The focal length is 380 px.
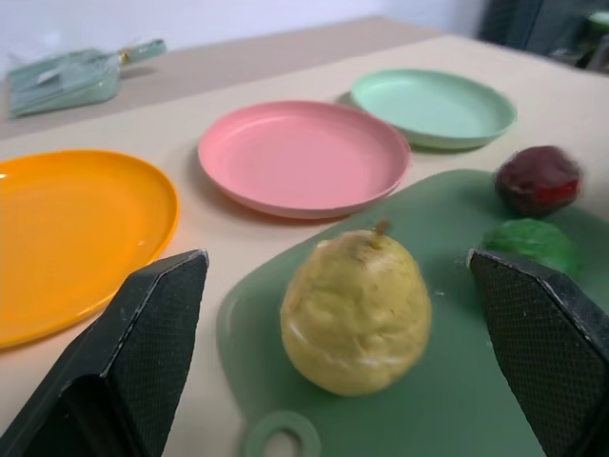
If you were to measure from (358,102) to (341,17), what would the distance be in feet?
1.526

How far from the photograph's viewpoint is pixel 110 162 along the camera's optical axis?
32.2cm

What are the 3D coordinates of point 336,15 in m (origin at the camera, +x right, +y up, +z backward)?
(0.064, 0.449, -0.779)

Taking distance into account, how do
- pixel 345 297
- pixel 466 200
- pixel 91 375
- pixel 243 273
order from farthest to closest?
1. pixel 466 200
2. pixel 243 273
3. pixel 345 297
4. pixel 91 375

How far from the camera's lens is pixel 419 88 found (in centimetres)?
50.2

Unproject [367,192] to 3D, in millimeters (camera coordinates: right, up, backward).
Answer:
(53, 33, -322)

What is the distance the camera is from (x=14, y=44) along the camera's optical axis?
47.7 cm

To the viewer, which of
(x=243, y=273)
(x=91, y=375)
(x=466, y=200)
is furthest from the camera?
(x=466, y=200)

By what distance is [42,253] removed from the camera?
25.5cm

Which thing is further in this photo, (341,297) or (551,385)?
(341,297)

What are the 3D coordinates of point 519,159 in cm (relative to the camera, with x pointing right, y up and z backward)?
(16.7, 5.6, -29.2)

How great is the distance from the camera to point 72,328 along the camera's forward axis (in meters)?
0.216

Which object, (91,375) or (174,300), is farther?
(174,300)

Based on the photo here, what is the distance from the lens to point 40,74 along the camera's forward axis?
465 millimetres

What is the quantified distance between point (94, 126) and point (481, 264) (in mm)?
430

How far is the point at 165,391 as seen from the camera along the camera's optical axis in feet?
0.234

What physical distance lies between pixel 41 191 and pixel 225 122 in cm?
17.2

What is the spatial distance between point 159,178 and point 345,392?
8.85 inches

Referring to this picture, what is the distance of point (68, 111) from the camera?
0.430 m

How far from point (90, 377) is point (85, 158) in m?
0.323

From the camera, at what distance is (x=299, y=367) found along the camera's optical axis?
0.168 metres

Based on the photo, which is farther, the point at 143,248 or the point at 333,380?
the point at 143,248

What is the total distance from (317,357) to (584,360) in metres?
0.110
